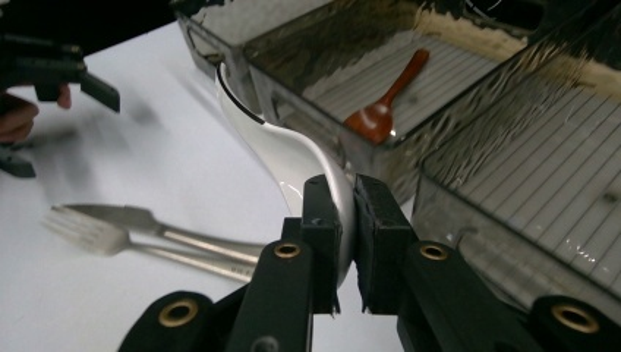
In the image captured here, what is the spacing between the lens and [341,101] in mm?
327

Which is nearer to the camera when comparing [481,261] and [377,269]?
[377,269]

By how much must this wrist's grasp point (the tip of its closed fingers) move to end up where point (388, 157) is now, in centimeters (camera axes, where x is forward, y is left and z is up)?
(6.7, -3.5, 1.7)

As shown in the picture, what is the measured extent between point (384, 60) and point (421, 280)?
1.145 feet

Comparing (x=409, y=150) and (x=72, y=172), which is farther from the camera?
(x=72, y=172)

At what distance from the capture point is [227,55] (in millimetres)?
290

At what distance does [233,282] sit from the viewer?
8.45 inches

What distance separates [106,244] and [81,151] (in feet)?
0.459

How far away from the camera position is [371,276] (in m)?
0.075

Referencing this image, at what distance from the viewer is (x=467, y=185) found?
0.242m

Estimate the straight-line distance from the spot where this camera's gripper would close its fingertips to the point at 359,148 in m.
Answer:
0.084

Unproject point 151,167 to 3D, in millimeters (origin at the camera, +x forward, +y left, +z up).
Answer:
(300, 150, 8)

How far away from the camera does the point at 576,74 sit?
284 mm

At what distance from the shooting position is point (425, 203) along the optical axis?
0.174 meters

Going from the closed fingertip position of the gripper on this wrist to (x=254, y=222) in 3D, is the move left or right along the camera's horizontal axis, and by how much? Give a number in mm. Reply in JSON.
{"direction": "left", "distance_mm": 52}

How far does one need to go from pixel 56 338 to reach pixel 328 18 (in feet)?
1.089

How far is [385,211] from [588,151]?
0.264 m

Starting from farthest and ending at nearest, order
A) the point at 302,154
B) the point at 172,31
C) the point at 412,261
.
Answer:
1. the point at 172,31
2. the point at 302,154
3. the point at 412,261

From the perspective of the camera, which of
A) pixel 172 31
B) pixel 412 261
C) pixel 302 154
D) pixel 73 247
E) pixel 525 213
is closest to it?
pixel 412 261

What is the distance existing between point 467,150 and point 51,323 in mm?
297

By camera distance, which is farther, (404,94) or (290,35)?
(404,94)

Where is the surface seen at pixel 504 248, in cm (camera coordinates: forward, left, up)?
(14.4, -8.9, -3.3)

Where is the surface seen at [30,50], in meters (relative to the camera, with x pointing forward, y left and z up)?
(0.281, 0.249, 0.111)

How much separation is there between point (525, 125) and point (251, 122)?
0.795 feet

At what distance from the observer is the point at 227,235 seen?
0.785 feet

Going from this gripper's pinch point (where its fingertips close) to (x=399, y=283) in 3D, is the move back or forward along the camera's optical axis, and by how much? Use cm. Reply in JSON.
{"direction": "back", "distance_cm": 3.8}

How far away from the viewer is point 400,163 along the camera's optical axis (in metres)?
0.194
